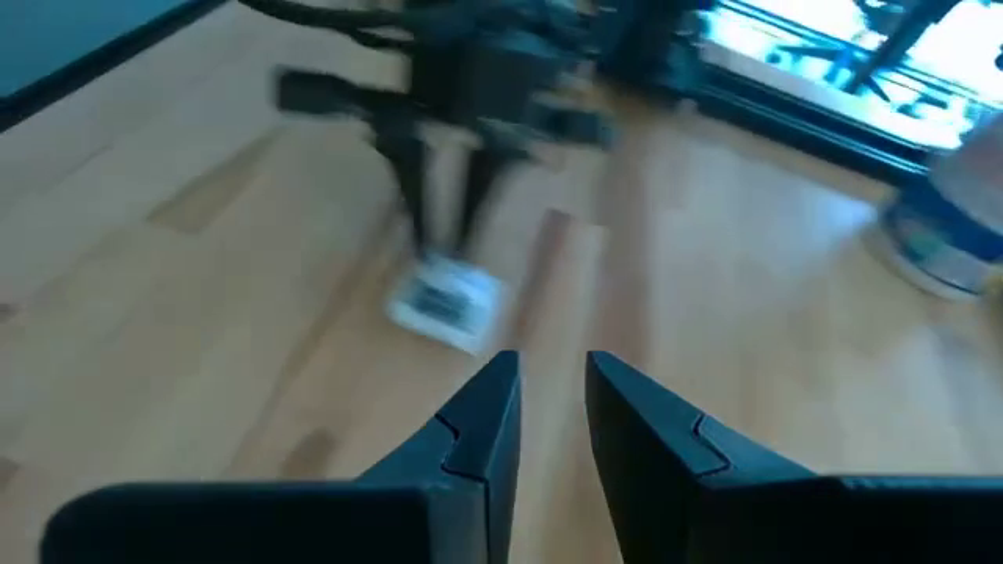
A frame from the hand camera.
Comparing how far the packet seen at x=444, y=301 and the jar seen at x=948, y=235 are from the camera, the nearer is the packet.
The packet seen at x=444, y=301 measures 6.0 cm across.
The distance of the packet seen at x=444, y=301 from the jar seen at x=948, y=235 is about 39.0 cm.
